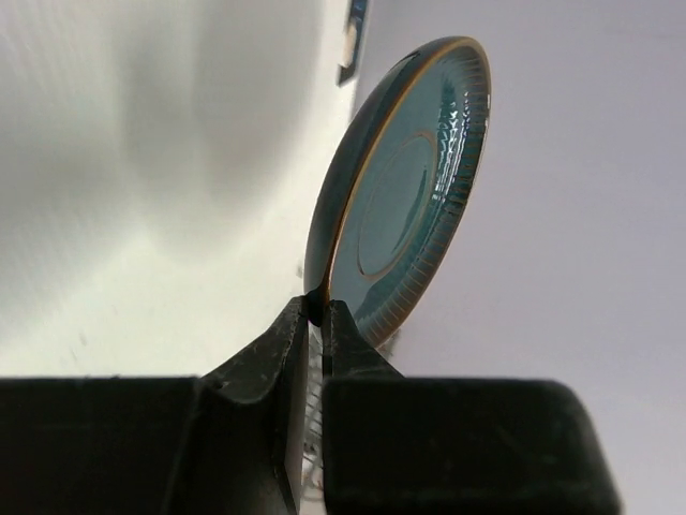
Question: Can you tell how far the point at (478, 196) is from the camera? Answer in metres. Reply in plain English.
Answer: In camera coordinates, the point at (478, 196) has a depth of 0.332 metres.

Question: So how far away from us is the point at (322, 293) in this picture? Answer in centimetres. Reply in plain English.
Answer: The estimated depth of the point at (322, 293) from the camera is 13.6 centimetres.

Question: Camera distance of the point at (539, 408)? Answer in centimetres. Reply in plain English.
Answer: The range from the camera to the point at (539, 408) is 3.3 centimetres.

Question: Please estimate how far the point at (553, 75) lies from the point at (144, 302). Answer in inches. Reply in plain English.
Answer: From the point at (553, 75) to the point at (144, 302) it is 10.6 inches.

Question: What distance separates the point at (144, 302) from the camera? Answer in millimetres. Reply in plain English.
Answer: The point at (144, 302) sits 176 millimetres from the camera.

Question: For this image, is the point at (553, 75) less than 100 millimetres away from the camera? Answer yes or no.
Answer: no

